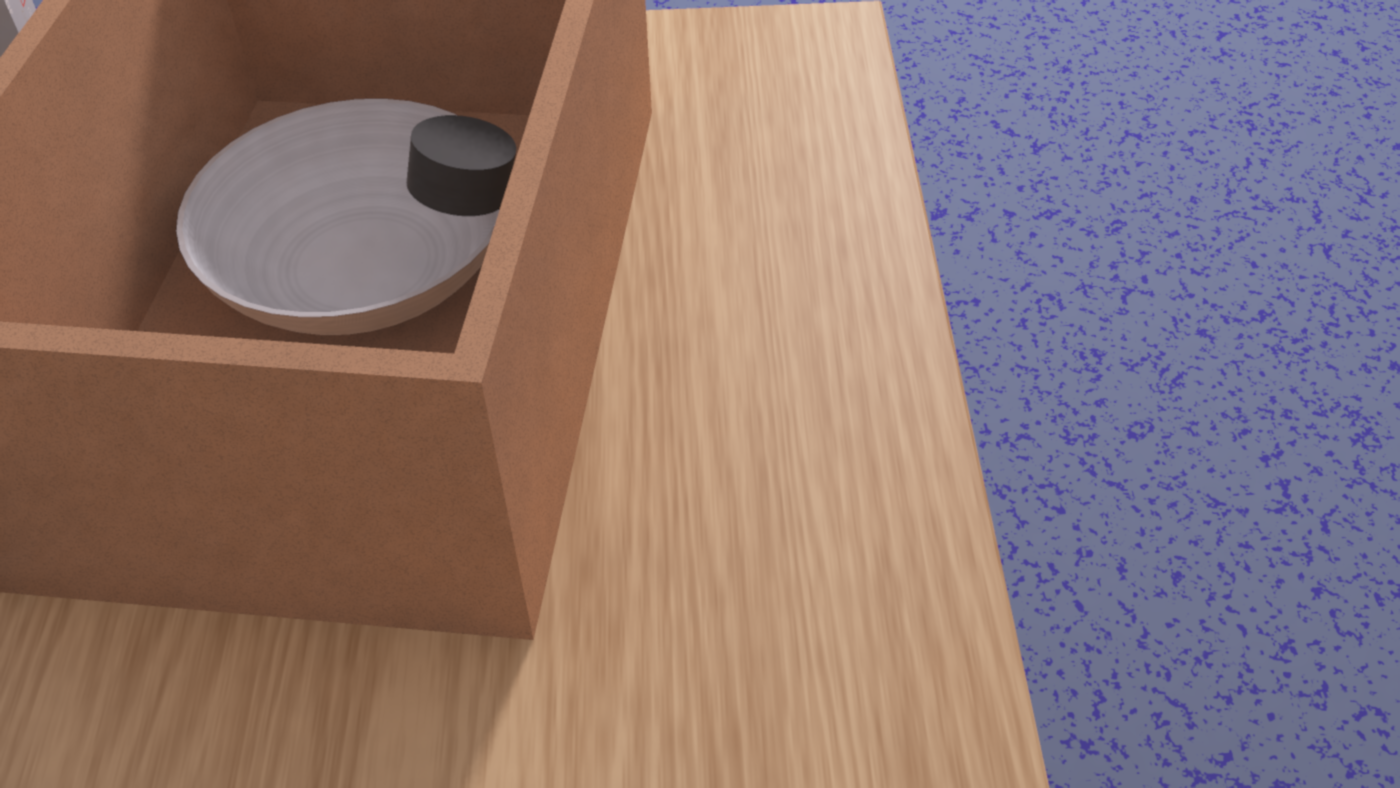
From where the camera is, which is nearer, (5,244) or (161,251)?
(5,244)

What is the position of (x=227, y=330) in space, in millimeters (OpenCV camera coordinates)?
(-252, -34, 764)

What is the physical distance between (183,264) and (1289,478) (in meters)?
1.212

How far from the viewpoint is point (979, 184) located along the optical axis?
74.67 inches

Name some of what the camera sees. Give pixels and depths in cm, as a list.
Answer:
- bowl (326, 222): 81.3 cm

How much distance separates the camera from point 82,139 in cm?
69.7

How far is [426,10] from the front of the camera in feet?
2.734

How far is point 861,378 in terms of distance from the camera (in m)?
0.735

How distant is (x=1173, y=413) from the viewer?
63.98 inches

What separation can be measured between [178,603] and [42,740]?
7.9 centimetres

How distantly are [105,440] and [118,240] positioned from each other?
213mm

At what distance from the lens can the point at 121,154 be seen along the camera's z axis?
2.412 feet

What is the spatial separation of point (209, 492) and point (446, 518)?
9.7 cm

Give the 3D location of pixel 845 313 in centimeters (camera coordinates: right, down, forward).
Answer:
(7.8, -4.3, 76.6)

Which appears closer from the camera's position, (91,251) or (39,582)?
(39,582)

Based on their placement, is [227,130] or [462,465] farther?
[227,130]

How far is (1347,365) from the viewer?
5.472ft

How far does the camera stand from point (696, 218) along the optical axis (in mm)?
820
